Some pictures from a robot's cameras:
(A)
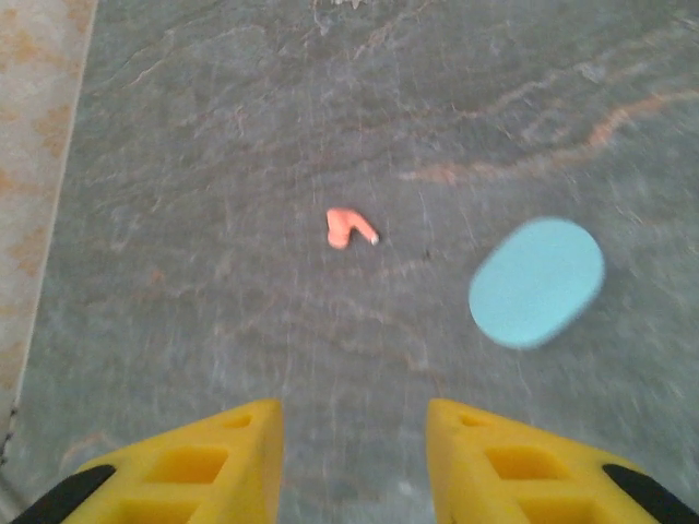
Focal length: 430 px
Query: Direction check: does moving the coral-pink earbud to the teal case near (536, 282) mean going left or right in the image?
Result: right
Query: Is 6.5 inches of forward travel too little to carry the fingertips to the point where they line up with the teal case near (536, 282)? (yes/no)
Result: no
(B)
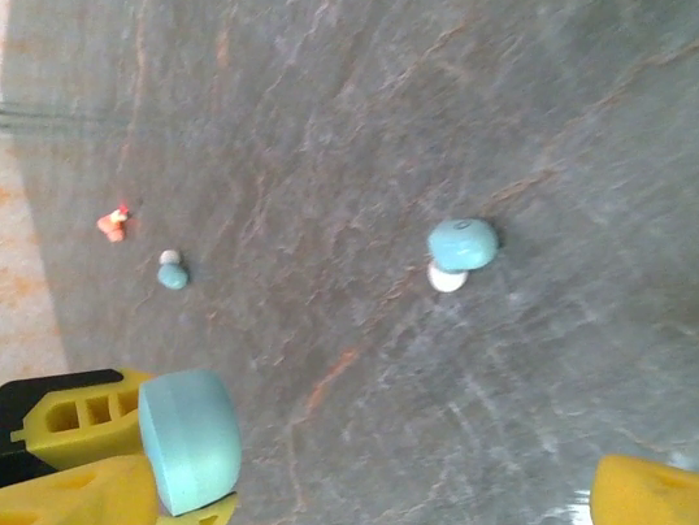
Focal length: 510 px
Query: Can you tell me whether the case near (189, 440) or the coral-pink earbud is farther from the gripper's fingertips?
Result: the coral-pink earbud
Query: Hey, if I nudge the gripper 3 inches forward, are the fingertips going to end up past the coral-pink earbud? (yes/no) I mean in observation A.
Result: no
